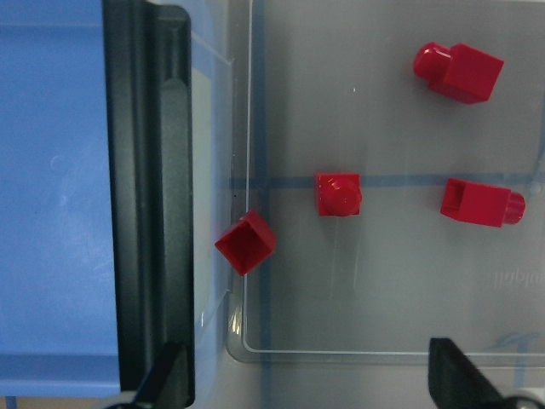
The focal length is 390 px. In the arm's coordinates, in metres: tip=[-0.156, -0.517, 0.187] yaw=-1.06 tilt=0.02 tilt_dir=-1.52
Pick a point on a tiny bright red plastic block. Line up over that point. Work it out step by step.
Tiny bright red plastic block: at (249, 242)
Where the gripper would land: (286, 245)
Offset right in the picture ≈ -0.029 m
Offset up in the picture ≈ 0.015 m
Picture right, in the arm's axes = (cos(yaw), sin(yaw)) = (cos(-1.06), sin(-1.06)) = (0.489, -0.872)
Picture up, in the arm's axes = (-sin(yaw), cos(yaw)) = (0.872, 0.489)
Move = offset right × picture right + offset up × picture up = -0.029 × (0.489, -0.872) + 0.015 × (0.872, 0.489) = (-0.001, 0.033) m
Target = tip + move = (-0.156, -0.517) + (-0.001, 0.033) = (-0.157, -0.484) m
Length of the move = √((-0.001)² + 0.033²) = 0.033 m
Lined up to begin with (within 0.02 m)? 0.033 ≥ 0.02, so no
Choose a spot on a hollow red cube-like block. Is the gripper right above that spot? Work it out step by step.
Hollow red cube-like block: at (462, 72)
Where the gripper would land: (286, 245)
Offset right in the picture ≈ 0.130 m
Offset up in the picture ≈ 0.137 m
Picture right, in the arm's axes = (cos(yaw), sin(yaw)) = (cos(-1.06), sin(-1.06)) = (0.489, -0.872)
Picture up, in the arm's axes = (-sin(yaw), cos(yaw)) = (0.872, 0.489)
Move = offset right × picture right + offset up × picture up = 0.130 × (0.489, -0.872) + 0.137 × (0.872, 0.489) = (0.183, -0.046) m
Target = tip + move = (-0.156, -0.517) + (0.183, -0.046) = (0.027, -0.563) m
Length of the move = √(0.183² + (-0.046)²) = 0.189 m
Lined up (within 0.02 m)? 0.189 ≥ 0.02, so no
